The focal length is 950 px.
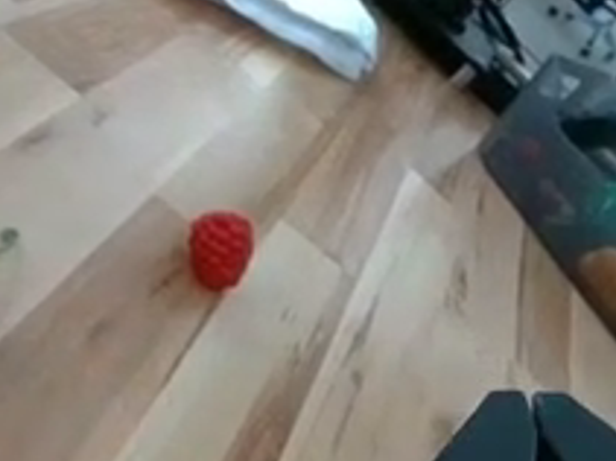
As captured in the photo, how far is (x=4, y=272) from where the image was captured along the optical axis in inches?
11.57

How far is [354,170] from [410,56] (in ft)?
0.701

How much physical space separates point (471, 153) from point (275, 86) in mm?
183

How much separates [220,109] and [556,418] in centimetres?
36.7

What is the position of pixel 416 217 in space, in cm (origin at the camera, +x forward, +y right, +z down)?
(51.0, 6.0, -0.7)

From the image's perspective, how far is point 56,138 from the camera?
13.96 inches

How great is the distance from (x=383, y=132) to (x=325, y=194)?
113 millimetres

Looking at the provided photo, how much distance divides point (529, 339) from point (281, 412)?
0.213m

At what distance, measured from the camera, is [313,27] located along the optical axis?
0.557 metres

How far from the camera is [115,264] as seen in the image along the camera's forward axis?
1.073 feet

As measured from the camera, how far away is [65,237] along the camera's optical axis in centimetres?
32.1

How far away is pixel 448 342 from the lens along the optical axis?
1.434 feet

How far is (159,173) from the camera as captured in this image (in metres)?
0.381

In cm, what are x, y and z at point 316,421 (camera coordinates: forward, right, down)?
(33.8, 0.4, 6.8)

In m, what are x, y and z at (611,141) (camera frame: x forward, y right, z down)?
(0.642, 0.213, -0.063)

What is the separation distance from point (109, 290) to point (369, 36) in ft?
1.070

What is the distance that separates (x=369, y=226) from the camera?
0.465 metres

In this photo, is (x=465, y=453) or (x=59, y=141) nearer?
(x=465, y=453)

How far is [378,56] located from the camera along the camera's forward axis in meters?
0.642
